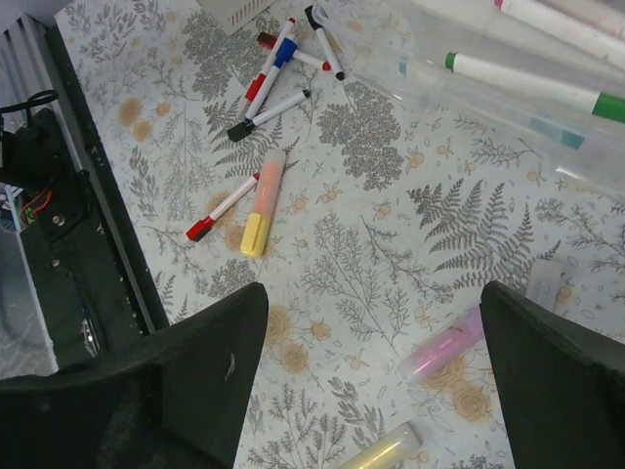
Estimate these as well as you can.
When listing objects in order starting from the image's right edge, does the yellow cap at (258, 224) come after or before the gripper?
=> After
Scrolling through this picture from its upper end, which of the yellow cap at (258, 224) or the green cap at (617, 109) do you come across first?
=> The green cap
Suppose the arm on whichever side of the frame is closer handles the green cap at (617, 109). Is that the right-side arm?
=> Yes
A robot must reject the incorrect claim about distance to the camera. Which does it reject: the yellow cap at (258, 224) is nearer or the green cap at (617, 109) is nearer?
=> The yellow cap is nearer
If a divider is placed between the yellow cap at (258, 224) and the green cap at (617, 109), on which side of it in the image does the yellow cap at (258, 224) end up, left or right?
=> Left
